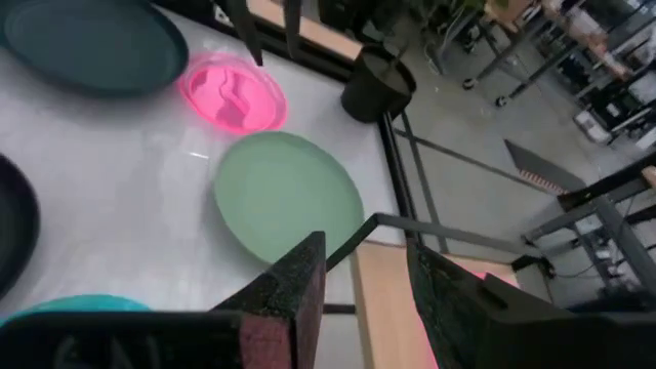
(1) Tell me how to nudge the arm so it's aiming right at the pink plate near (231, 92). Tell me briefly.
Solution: Go 15.5 centimeters to the left and 1.4 centimeters up.
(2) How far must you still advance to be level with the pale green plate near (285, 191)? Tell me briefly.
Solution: Approximately 31.1 centimeters.
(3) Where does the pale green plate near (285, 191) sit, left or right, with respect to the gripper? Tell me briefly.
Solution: Left.
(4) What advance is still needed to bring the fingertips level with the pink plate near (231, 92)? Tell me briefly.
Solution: Roughly 40.4 centimeters ahead of the tips.
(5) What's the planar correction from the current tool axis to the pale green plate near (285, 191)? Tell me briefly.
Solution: Go 6.9 centimeters to the left and 10.4 centimeters down.
